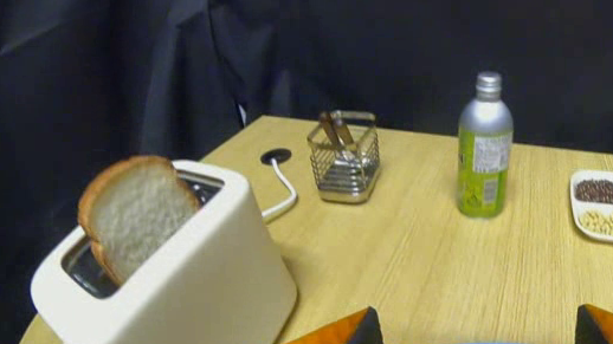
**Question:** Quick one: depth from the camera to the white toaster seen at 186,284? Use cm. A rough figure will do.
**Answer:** 23 cm

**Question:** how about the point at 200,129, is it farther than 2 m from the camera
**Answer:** no

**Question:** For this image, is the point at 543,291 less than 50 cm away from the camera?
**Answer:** yes

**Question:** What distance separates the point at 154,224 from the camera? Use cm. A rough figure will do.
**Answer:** 26 cm

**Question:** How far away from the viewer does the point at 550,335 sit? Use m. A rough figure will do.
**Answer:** 0.27 m

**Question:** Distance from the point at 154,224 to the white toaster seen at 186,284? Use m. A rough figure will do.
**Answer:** 0.06 m

